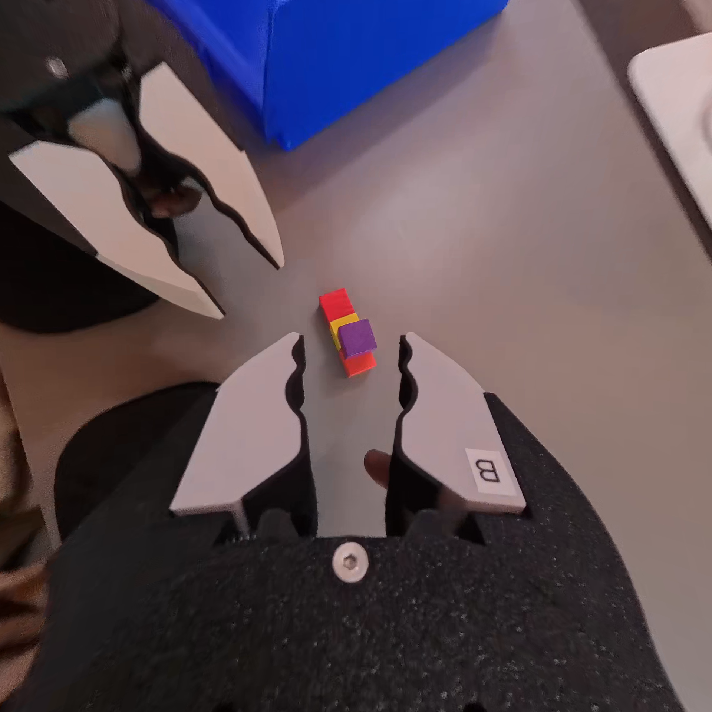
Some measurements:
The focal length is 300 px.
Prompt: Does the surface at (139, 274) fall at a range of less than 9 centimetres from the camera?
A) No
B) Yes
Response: A

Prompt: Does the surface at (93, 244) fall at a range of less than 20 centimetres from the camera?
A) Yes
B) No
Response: A

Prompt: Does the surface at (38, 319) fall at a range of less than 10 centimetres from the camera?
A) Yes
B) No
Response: B

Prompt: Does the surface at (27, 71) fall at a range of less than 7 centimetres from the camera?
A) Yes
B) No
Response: B

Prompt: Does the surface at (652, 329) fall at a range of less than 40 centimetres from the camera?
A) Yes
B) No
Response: A

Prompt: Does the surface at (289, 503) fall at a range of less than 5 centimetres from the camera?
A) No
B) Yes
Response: A

